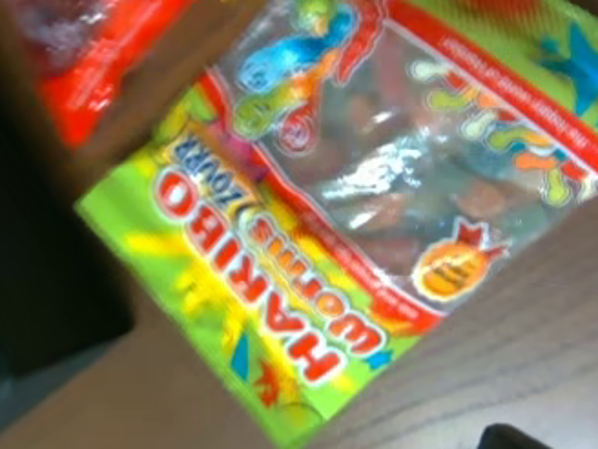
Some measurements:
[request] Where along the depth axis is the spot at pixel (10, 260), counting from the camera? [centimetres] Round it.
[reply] about 25 cm
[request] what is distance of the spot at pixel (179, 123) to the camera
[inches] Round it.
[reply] about 10 in
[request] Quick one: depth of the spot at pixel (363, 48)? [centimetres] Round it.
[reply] about 21 cm
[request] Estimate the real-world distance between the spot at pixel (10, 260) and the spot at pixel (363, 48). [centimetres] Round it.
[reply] about 17 cm
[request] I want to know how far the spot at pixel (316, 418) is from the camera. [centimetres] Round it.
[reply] about 25 cm
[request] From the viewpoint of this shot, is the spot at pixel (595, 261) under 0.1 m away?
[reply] no
